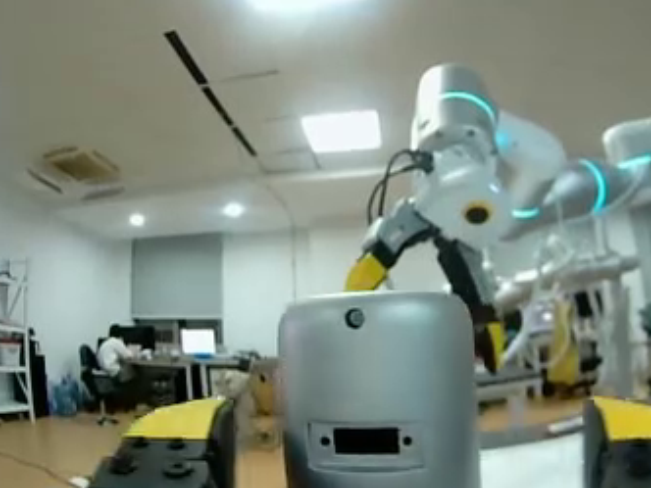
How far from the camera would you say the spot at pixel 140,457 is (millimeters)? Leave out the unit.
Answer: 75
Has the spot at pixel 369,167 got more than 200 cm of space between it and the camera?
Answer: yes
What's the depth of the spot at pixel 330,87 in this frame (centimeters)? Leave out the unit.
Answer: 278.2
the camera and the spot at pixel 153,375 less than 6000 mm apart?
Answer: yes
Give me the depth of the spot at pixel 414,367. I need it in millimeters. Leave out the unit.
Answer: 76
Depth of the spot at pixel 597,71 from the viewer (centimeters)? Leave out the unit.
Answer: 234.5
